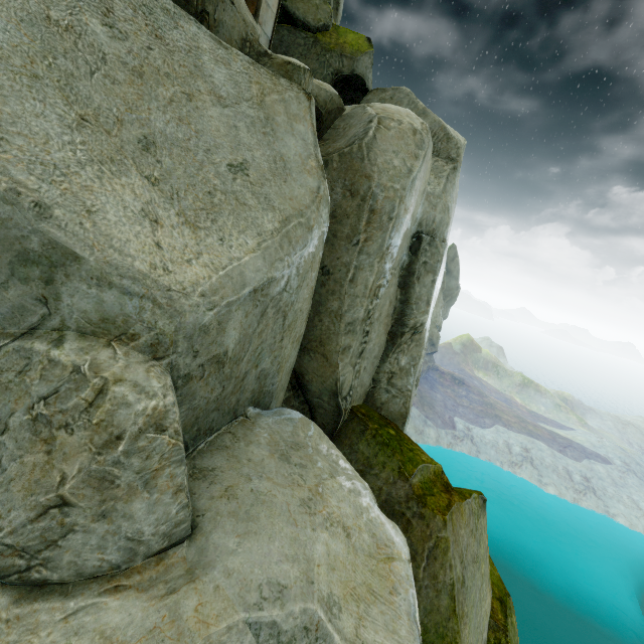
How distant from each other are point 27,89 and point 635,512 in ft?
198

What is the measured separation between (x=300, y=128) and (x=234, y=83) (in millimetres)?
905

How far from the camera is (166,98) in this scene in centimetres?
315

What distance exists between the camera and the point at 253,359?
3857 mm

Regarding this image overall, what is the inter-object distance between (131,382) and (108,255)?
933 mm

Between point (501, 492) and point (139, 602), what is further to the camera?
point (501, 492)

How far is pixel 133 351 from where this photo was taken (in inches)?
94.4

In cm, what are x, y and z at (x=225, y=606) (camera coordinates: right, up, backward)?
(-63, -187, -212)

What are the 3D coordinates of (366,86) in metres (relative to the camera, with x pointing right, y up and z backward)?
(1.62, 8.56, -11.68)

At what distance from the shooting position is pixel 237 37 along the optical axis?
448 cm

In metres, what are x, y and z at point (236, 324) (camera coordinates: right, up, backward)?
(-0.84, -0.02, -3.20)

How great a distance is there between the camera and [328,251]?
617 cm

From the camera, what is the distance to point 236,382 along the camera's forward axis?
3.69 meters

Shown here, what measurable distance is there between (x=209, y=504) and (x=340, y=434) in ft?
15.7

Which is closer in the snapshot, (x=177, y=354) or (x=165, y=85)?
(x=177, y=354)

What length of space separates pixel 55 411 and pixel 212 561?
4.95ft

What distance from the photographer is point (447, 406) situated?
162ft

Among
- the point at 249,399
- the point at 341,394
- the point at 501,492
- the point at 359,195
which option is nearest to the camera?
the point at 249,399

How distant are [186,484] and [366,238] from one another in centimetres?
490

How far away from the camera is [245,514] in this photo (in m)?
2.77

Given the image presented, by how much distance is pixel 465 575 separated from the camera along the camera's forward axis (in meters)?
6.32

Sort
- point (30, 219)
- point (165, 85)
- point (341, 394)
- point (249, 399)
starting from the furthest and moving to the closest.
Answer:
point (341, 394) > point (249, 399) > point (165, 85) > point (30, 219)

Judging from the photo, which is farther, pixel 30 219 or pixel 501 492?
pixel 501 492
